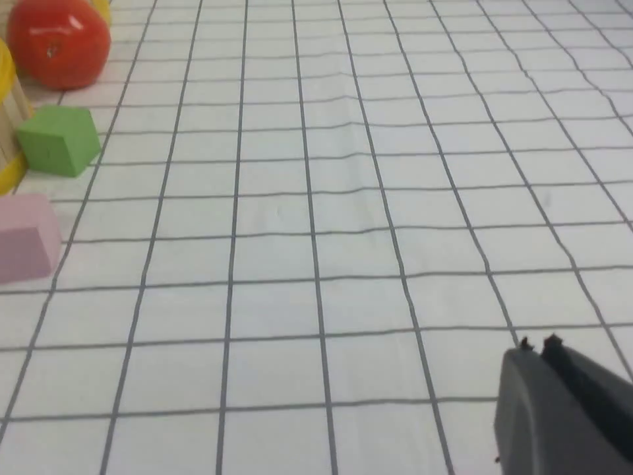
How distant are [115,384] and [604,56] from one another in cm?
48.3

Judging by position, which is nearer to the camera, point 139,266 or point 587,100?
point 139,266

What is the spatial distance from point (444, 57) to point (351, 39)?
3.53 inches

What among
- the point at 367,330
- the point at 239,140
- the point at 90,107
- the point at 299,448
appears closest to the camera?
the point at 299,448

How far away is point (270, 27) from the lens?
58.7cm

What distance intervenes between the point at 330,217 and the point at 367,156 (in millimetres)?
71

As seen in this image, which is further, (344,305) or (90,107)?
(90,107)

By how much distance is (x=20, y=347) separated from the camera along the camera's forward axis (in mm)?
298

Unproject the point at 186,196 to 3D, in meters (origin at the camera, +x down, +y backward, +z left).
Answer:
(-0.027, -0.390, 0.085)

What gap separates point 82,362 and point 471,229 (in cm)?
22.9

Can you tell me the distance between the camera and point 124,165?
416mm

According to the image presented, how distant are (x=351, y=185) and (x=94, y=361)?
195mm

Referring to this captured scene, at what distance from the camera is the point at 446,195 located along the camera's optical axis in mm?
388

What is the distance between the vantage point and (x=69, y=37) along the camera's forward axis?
17.83 inches

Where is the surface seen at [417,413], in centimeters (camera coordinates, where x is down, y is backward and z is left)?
(7.9, -26.9, -4.5)

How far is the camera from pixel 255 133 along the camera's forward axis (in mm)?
447

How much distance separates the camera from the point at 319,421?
0.871 feet

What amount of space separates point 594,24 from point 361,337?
0.45m

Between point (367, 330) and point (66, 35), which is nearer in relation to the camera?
point (367, 330)

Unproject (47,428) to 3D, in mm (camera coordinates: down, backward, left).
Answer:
(85, -264, 120)

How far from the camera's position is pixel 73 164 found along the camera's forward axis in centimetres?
39.8

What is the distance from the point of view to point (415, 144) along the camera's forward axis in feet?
1.42

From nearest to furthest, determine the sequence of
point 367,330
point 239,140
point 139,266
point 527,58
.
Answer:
point 367,330 < point 139,266 < point 239,140 < point 527,58
